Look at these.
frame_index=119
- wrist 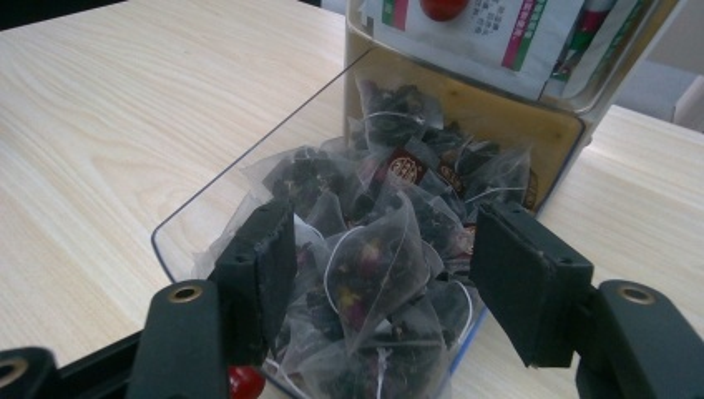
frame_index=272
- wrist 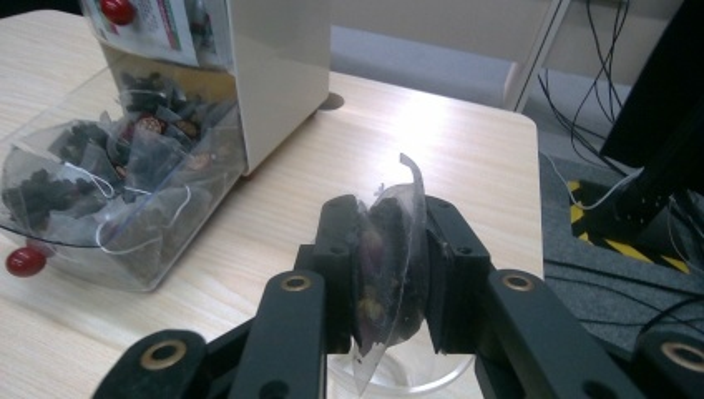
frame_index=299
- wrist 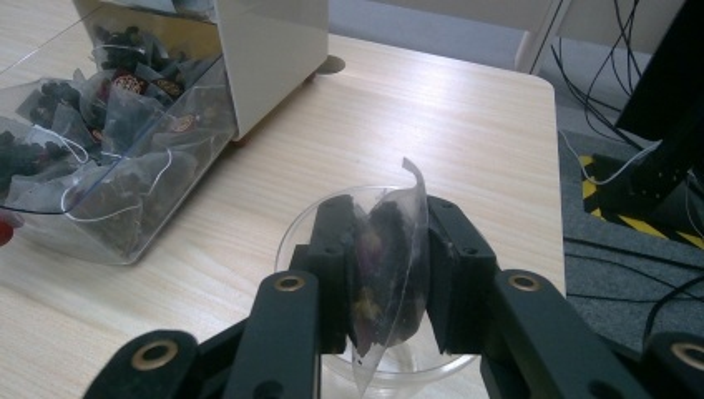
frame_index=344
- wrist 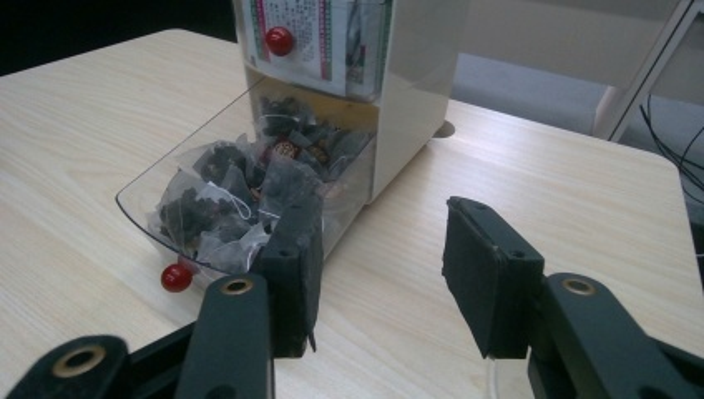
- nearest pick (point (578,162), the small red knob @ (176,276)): The small red knob @ (176,276).
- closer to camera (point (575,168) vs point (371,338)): Point (371,338).
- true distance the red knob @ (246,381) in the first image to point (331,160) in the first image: 10.4 cm.
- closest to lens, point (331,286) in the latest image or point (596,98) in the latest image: Point (331,286) in the latest image.
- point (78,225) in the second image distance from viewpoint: 20.1 cm.
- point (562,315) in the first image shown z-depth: 7.0 cm.
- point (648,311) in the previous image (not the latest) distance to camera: 98.5 cm.
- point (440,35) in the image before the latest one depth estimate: 197.6 cm.
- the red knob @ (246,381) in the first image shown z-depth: 11.8 cm.
